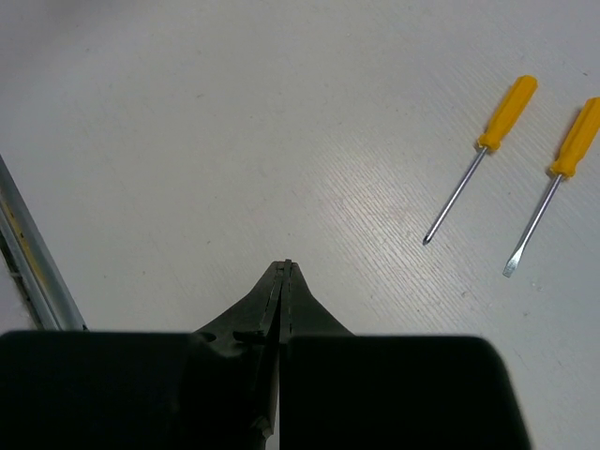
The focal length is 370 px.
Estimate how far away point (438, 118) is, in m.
0.319
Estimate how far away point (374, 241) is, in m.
0.307
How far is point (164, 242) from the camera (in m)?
0.332
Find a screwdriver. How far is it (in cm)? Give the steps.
Location: (513, 103)
Edge pixels: (423, 244), (531, 76)
Size in the image = √((531 − 423)² + (244 − 76)²) = 200 px
Actual size ≈ 16.4 cm
Distance from the camera = focal length × actual size ÷ size in the image = 370 × 16.4 ÷ 200 = 30.3 cm
